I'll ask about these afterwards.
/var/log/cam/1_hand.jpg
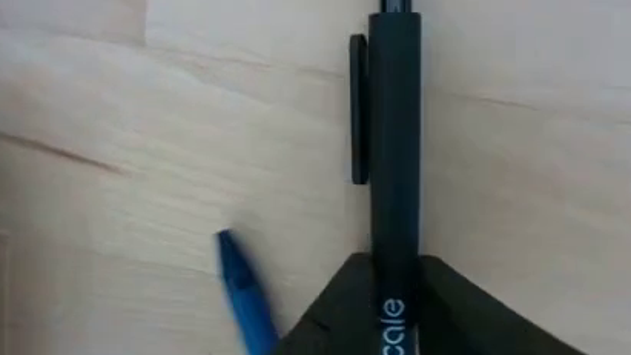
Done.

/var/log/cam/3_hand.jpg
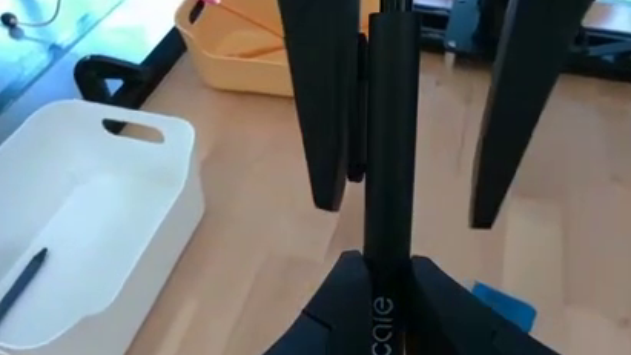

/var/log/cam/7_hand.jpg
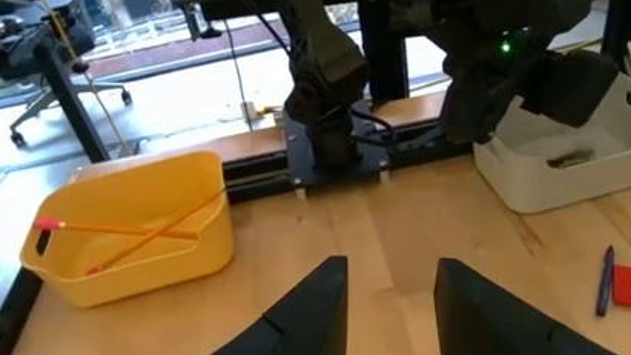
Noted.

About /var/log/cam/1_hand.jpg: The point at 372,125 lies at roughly 10 cm from the camera.
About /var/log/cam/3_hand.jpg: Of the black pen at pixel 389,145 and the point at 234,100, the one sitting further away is the point at 234,100.
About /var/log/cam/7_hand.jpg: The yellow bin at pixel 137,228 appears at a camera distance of 62 cm.
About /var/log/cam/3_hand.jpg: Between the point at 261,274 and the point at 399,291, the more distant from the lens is the point at 261,274.
